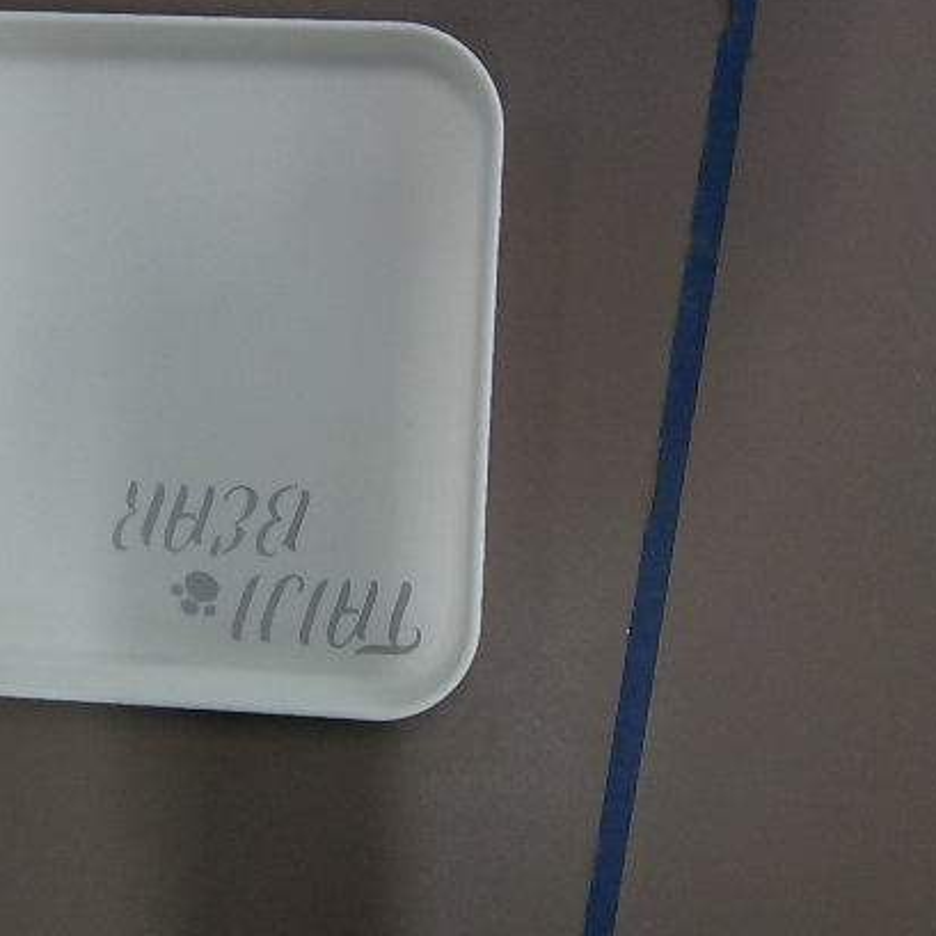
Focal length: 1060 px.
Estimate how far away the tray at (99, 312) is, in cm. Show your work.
True span: about 22.5 cm
Edge pixels: (86, 698), (104, 17)
Span in the image = sqrt((104 - 86)^2 + (698 - 17)^2) = 681 px
Depth = focal length * true span / span in the image = 1060 * 22.5 / 681 = 35.0 cm
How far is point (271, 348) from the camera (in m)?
0.349
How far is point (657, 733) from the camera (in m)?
0.353
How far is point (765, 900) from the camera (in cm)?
35.6
